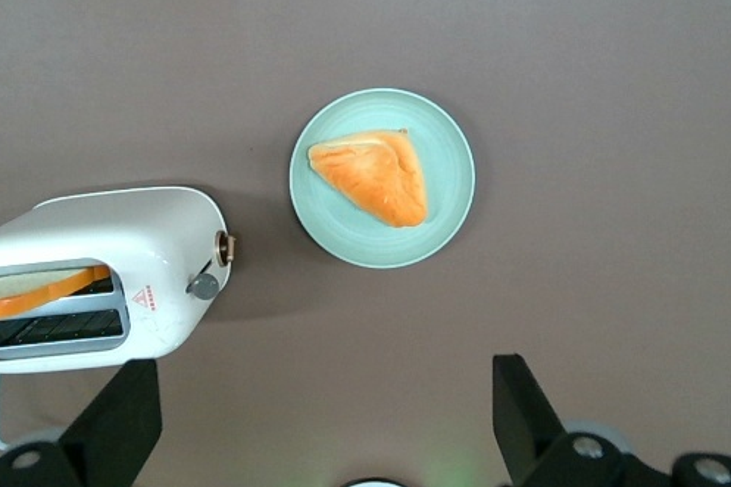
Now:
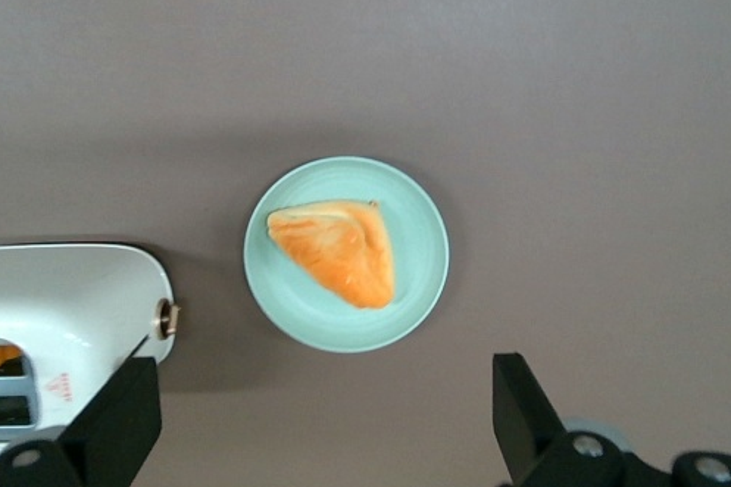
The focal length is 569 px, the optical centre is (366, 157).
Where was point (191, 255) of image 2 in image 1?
[241, 191]
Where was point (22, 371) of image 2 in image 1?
[112, 286]
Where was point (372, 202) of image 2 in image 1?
[402, 129]
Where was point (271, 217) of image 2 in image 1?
[311, 149]
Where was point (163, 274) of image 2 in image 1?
[218, 210]
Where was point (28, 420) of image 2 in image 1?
[120, 330]
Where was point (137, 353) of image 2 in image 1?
[205, 273]
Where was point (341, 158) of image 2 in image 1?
[371, 91]
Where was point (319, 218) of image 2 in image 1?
[355, 146]
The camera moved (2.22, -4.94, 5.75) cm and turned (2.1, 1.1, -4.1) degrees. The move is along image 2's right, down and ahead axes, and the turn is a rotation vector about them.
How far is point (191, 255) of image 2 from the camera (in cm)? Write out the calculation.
Match in image 1: (241, 191)
Lens distortion: small
Without the rotation = (241, 191) rotated by (-2.1, -1.1, 4.1) degrees = (226, 203)
Shift in y = 203 - 255 = -52 px
Pixels from centre = 203 - 157 = 46 px
Depth = (focal length × move down - pixels from centre × move ahead) / shift = (569 × (-4.94) - 46 × 5.75) / (-52) = (-2810.86 - 264.5) / (-52) = -3075.36 / (-52) = 59.1 cm
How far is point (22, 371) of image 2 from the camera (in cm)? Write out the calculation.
Match in image 1: (112, 286)
Lens distortion: small
Without the rotation = (112, 286) rotated by (-2.1, -1.1, 4.1) degrees = (87, 290)
Shift in y = 290 - 371 = -81 px
Pixels from centre = 290 - 157 = 133 px
Depth = (focal length × move down - pixels from centre × move ahead) / shift = (569 × (-4.94) - 133 × 5.75) / (-81) = (-2810.86 - 764.75) / (-81) = -3575.61 / (-81) = 44.1 cm
